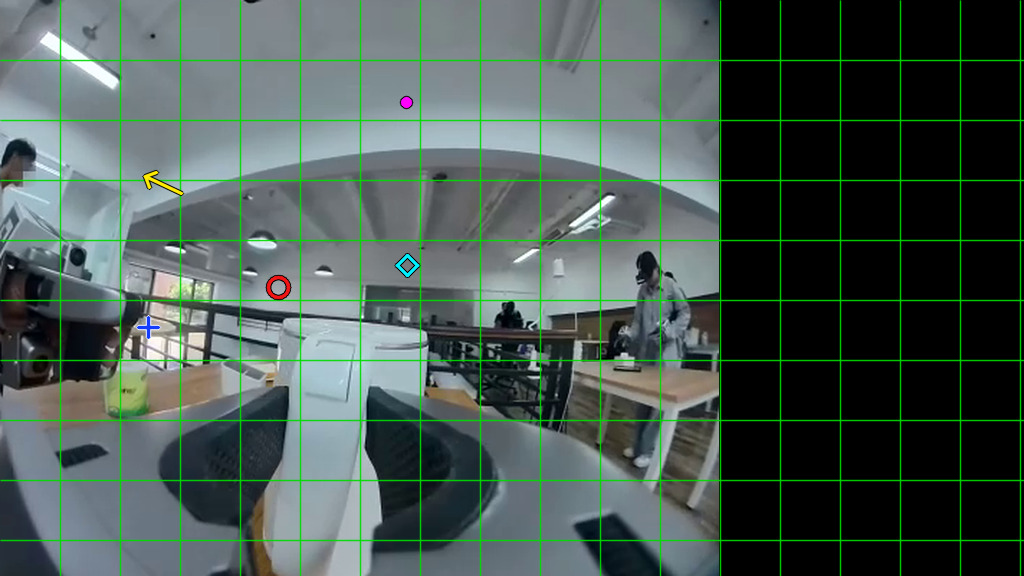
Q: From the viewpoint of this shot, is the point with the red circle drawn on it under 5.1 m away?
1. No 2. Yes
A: 1. No
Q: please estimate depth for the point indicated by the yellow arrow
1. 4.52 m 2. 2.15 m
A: 2. 2.15 m
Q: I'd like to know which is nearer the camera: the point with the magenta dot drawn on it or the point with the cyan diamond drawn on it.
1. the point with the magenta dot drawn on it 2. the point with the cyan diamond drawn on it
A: 1. the point with the magenta dot drawn on it
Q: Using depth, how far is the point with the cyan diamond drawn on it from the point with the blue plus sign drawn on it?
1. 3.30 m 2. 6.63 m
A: 2. 6.63 m
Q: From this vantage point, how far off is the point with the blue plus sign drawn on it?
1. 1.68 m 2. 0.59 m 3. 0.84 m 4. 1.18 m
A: 4. 1.18 m
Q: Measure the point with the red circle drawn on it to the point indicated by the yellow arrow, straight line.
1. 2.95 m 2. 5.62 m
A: 2. 5.62 m
